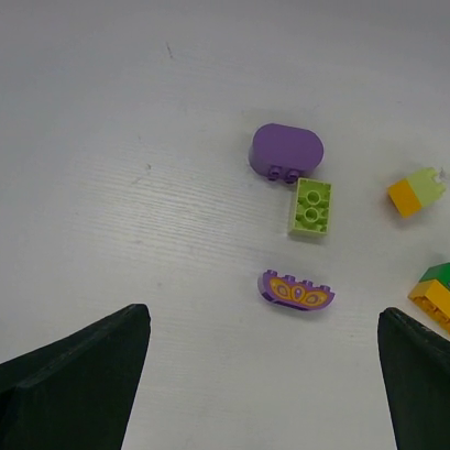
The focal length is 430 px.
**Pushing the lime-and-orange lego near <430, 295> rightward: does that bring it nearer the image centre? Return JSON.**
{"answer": "no"}

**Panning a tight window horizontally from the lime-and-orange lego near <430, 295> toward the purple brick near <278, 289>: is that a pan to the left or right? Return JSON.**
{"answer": "left"}

